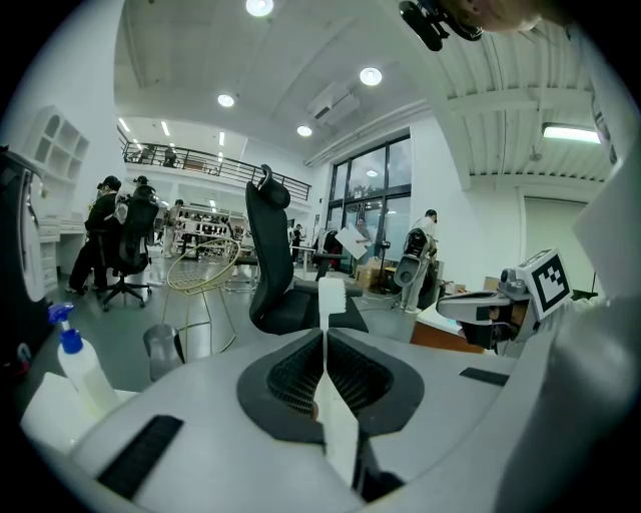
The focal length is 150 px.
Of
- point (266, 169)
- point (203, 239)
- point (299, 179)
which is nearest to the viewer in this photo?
point (266, 169)

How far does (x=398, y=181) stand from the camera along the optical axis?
12.154 ft

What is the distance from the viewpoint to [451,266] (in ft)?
7.860

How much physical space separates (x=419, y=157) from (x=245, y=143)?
5441 mm

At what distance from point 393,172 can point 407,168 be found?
0.435 meters

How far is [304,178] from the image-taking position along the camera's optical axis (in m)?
6.058

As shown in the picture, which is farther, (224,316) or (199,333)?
(224,316)

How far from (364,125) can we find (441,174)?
9.081ft

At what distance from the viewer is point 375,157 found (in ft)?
14.156

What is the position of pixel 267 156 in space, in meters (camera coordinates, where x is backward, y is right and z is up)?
(-4.929, -2.016, 3.712)

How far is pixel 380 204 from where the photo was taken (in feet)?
13.591

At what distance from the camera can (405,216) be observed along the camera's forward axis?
3552mm

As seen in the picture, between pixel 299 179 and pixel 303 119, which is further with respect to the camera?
pixel 299 179

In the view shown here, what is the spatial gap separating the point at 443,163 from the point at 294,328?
13.385 feet

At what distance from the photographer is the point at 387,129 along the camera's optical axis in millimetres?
3521

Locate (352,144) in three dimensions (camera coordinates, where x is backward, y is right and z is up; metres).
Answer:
(-4.505, 1.049, 3.833)

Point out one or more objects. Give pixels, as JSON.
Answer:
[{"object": "slim white plastic toothbrush", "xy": [333, 302]}]

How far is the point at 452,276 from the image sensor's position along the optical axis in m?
2.362
